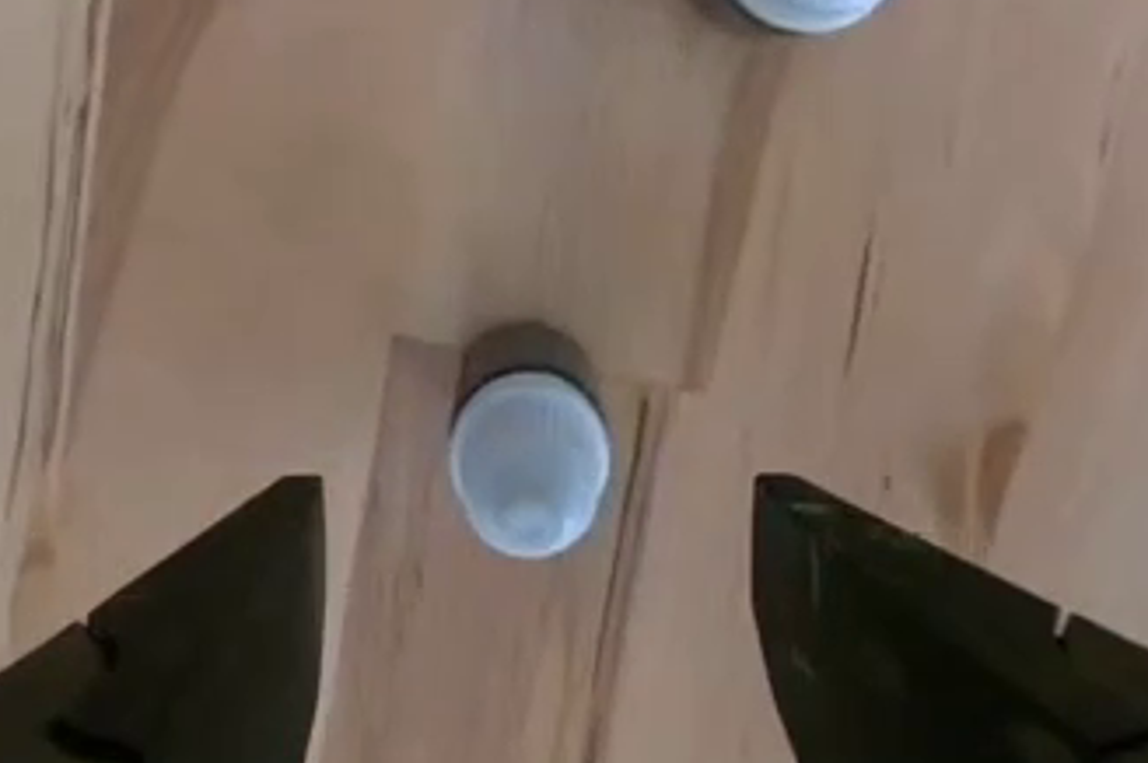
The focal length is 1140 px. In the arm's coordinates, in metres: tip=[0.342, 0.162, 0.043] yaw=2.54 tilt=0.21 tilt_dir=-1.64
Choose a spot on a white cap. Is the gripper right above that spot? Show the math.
White cap: at (530, 446)
Spot straight below the gripper: (555, 468)
Error right in the image ≈ -0.003 m
Error up in the image ≈ 0.002 m
Image right, in the arm's axes = (cos(yaw), sin(yaw)) = (cos(2.54), sin(2.54)) = (-0.824, 0.566)
Image up, in the arm's axes = (-sin(yaw), cos(yaw)) = (-0.566, -0.824)
Move = error right × image right + error up × image up = -0.003 × (-0.824, 0.566) + 0.002 × (-0.566, -0.824) = (0.001, -0.003) m
Target = tip + move = (0.342, 0.162) + (0.001, -0.003) = (0.343, 0.159) m
Length of the move = √(0.001² + (-0.003)²) = 0.003 m
Lined up (within 0.02 m)? 0.003 < 0.02, so yes
